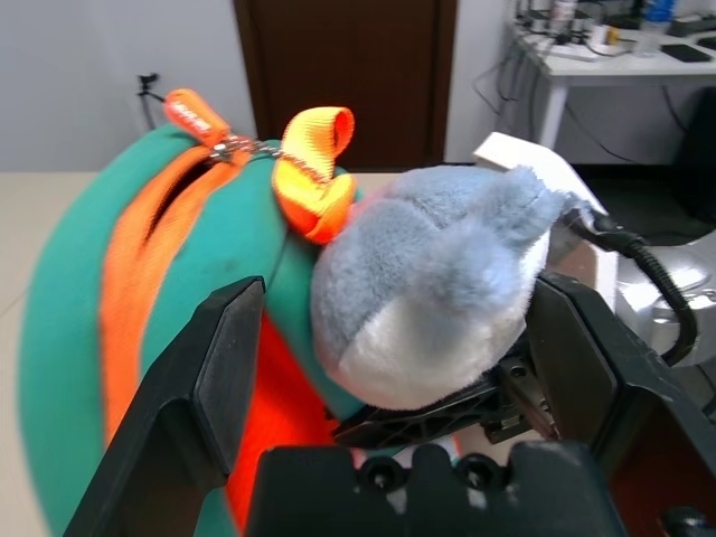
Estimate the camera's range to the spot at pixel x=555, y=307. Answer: Approx. 10.0 cm.
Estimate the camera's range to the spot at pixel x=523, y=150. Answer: Approx. 18.2 cm.
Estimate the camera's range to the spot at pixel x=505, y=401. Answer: Approx. 19.2 cm.
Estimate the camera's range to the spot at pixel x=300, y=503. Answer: Approx. 6.2 cm.
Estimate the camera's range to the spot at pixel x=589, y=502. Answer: Approx. 6.3 cm.
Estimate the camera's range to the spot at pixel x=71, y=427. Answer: Approx. 13.2 cm.
